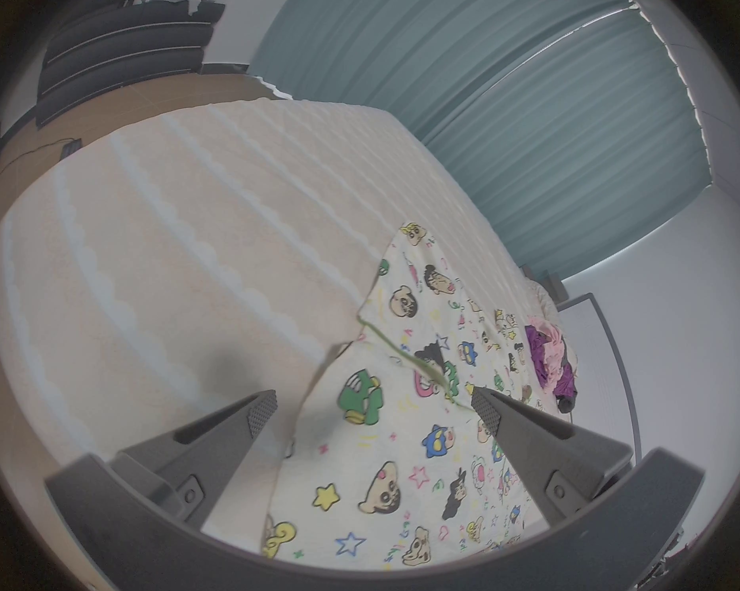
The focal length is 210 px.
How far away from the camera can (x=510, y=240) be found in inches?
58.34

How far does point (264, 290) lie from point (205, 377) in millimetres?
79

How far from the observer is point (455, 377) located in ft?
0.85

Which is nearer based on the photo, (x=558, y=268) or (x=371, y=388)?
(x=371, y=388)

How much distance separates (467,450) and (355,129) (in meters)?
0.71

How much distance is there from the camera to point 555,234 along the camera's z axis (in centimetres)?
128.5

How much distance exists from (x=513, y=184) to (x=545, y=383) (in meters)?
1.33

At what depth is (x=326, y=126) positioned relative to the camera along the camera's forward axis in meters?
0.36

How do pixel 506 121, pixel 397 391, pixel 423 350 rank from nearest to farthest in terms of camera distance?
pixel 397 391 → pixel 423 350 → pixel 506 121

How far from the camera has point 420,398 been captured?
7.96 inches

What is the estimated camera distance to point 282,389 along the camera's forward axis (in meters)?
0.13

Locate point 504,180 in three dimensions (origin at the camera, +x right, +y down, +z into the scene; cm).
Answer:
(96.0, -82.7, 118.2)

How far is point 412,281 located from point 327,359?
165mm

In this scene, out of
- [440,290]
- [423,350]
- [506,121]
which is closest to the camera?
[423,350]

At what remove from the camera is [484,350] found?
1.134ft

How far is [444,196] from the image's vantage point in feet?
2.15

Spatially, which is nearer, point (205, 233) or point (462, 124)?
point (205, 233)

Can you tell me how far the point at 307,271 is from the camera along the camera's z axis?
7.54 inches

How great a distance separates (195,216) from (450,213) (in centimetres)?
64.6

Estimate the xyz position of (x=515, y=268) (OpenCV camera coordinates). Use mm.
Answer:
(927, -170, 1127)

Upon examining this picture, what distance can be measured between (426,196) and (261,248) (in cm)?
49.0

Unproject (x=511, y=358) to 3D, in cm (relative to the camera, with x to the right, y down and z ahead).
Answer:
(34.6, 15.6, 42.8)

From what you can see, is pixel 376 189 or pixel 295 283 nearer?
pixel 295 283
